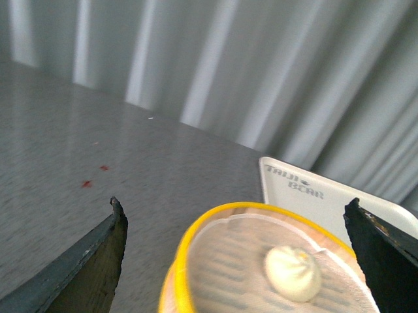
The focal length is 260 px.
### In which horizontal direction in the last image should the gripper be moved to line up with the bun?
Right.

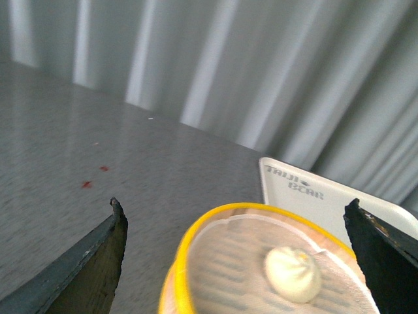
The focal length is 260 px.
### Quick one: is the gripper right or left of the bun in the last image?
Left.

